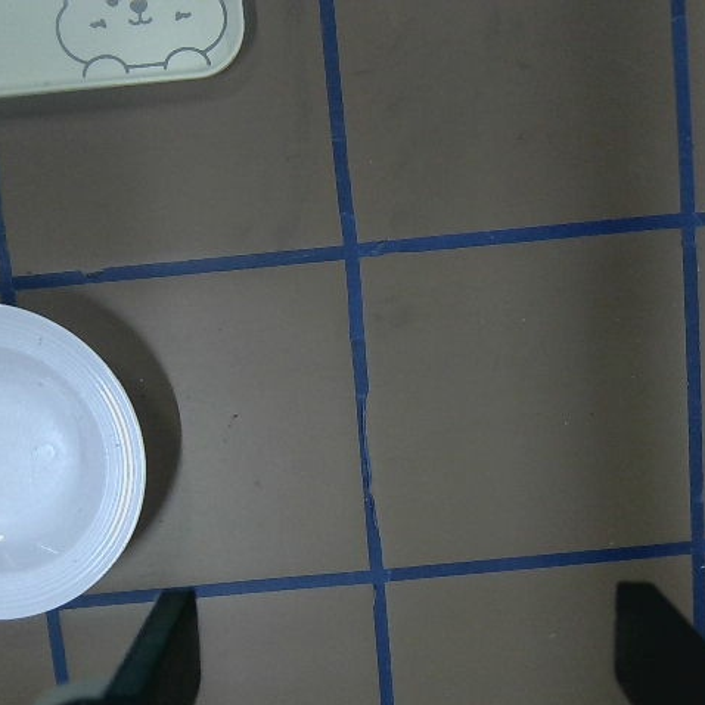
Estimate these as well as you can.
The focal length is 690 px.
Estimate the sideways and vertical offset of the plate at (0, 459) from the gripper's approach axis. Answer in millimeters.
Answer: Left 265mm / down 55mm
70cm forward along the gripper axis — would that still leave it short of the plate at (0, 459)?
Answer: No
